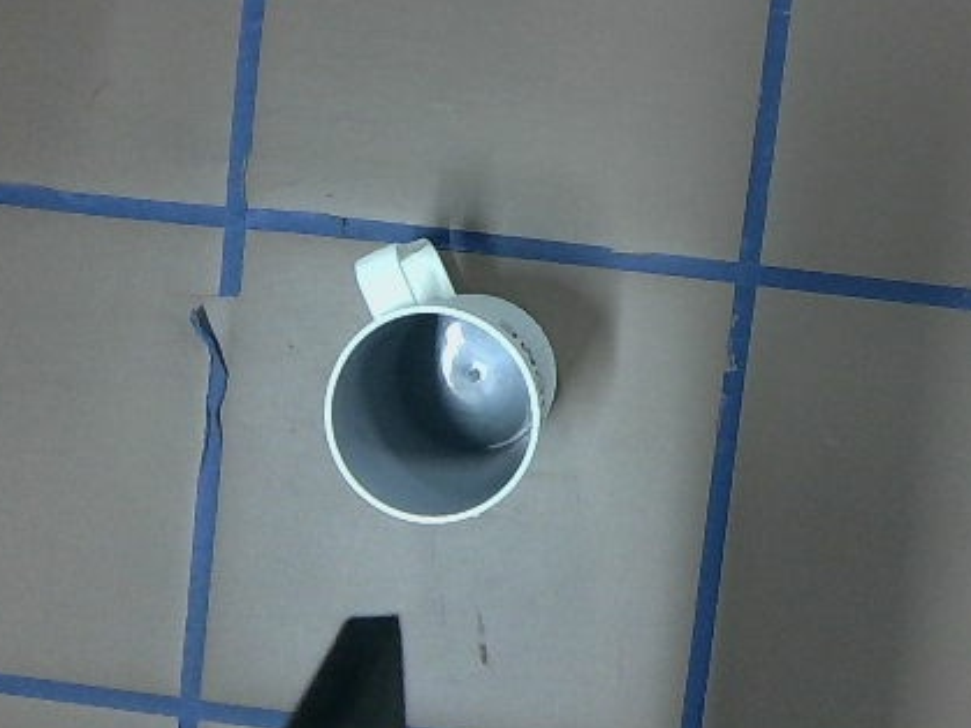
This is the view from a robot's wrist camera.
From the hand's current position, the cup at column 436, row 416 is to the left.
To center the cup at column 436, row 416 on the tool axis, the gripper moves 107 mm left and 53 mm down.
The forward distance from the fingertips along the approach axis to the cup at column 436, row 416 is 336 mm.
